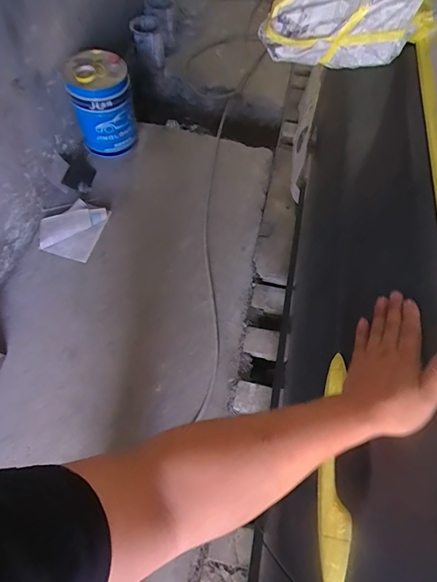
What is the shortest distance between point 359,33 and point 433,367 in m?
0.529

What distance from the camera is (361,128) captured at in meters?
0.685

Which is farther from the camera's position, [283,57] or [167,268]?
[167,268]

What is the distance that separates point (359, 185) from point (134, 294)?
3.552 ft

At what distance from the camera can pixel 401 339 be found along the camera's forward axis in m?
0.399

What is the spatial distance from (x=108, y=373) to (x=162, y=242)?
0.625 m

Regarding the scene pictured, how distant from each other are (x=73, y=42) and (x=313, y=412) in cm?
196.1

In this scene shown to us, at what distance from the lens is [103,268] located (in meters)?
1.548

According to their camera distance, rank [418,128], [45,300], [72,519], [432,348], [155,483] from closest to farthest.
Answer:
[72,519] < [155,483] < [432,348] < [418,128] < [45,300]

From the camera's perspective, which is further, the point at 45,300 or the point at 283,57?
the point at 45,300

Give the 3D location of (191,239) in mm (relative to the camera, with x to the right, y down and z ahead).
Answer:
(-125, -233, 1623)

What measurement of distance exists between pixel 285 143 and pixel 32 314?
1.542 m

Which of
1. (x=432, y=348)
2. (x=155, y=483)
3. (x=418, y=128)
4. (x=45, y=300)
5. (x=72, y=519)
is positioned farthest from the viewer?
(x=45, y=300)

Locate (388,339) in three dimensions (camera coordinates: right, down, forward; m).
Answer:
(0.196, 0.056, 0.410)

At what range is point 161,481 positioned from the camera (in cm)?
27.4

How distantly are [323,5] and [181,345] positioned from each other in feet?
3.596

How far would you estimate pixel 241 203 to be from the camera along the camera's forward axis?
5.625ft

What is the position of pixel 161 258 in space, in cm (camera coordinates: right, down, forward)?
(-25.4, -14.6, 158.3)

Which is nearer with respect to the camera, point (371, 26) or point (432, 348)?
point (432, 348)

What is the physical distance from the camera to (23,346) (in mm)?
1321

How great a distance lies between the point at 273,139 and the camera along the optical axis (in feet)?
7.360

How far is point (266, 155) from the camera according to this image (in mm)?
1931

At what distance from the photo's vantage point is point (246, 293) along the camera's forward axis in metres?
1.521
